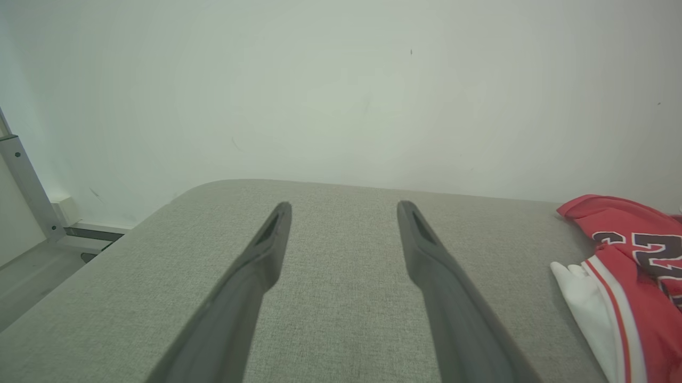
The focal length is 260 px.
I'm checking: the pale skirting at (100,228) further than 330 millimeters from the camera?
yep
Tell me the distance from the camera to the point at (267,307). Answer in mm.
236 millimeters
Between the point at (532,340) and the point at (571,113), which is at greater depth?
the point at (571,113)
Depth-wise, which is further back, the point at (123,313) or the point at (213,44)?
the point at (213,44)
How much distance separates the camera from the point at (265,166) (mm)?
660 millimeters
